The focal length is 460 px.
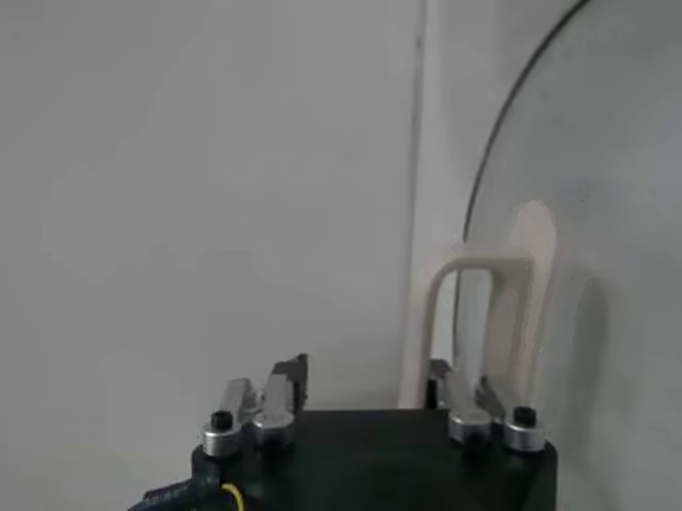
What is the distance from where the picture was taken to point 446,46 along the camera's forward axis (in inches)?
14.90

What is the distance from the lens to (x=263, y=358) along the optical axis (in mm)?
535

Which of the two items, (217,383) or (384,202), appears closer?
(384,202)

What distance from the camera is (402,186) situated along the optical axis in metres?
0.49

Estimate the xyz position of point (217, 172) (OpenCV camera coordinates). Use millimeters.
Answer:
(-128, -85, 471)

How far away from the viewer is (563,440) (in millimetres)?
209

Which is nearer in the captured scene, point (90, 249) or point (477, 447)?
point (477, 447)

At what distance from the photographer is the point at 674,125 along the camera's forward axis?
0.484 feet

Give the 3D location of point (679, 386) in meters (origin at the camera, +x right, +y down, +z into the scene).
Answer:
(0.109, 0.042, 0.146)

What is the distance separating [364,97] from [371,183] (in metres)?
0.09

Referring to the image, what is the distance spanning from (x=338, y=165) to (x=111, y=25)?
0.25m

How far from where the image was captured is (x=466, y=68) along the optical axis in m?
0.34

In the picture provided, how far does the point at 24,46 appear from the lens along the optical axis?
1.381 ft

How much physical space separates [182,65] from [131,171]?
0.12 m

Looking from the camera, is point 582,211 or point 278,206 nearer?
point 582,211

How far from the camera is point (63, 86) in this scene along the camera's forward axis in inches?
17.08

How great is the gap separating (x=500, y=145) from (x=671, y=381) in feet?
0.54
